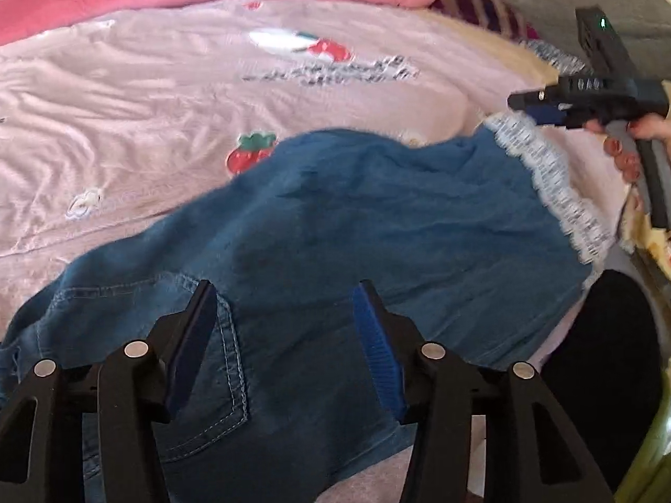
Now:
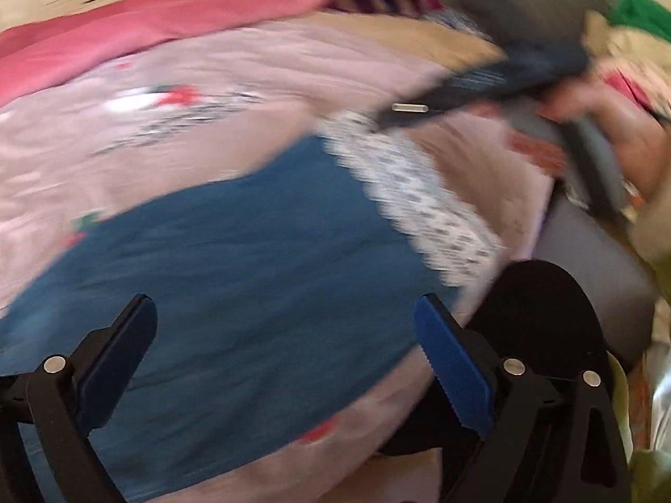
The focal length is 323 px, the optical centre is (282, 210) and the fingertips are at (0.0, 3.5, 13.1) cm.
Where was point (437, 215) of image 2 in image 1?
[571, 205]
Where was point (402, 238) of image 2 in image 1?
[552, 218]
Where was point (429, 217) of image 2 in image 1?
[567, 206]
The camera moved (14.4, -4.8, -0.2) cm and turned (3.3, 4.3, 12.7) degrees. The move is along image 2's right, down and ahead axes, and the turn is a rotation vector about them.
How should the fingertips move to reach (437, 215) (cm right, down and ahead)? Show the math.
Match in image 1: (571, 205)
Lens distortion: too large to triangulate
Depth by eye ≈ 24.4 cm
Right of the camera ≈ 12.7 cm
Down from the camera ≈ 0.4 cm
From the fingertips = (right, down, depth) − fingertips = (12.7, 0.4, 24.4) − (0.0, 3.5, 13.1) = (12.7, -3.1, 11.3) cm
If I closed now, would that point be between the fingertips? no
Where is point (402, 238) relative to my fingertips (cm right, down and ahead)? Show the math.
Match in image 1: (552, 218)
Lens distortion: too large to triangulate
Depth by eye ≈ 23.7 cm
Right of the camera ≈ 9.3 cm
Down from the camera ≈ 2.1 cm
From the fingertips = (right, down, depth) − fingertips = (9.3, 2.1, 23.7) − (0.0, 3.5, 13.1) = (9.3, -1.4, 10.6) cm
If I closed now, would that point be between the fingertips? no
